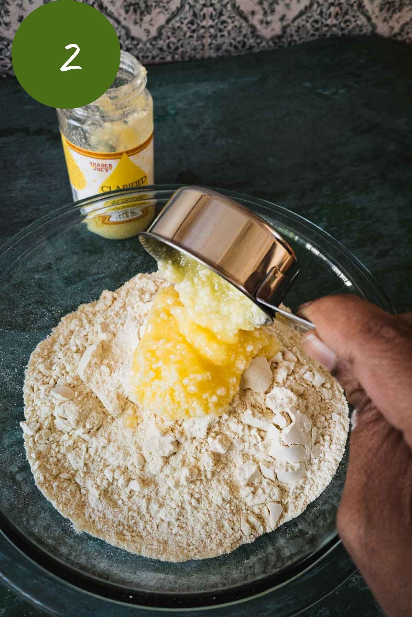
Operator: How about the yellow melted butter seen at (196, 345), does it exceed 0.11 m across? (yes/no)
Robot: No
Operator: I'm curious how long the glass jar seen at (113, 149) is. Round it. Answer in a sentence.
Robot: In the real world, the longest dimension of the glass jar seen at (113, 149) is about 0.12 m.
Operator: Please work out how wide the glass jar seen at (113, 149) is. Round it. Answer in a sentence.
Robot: The span of the glass jar seen at (113, 149) from edge to edge is 0.06 m.
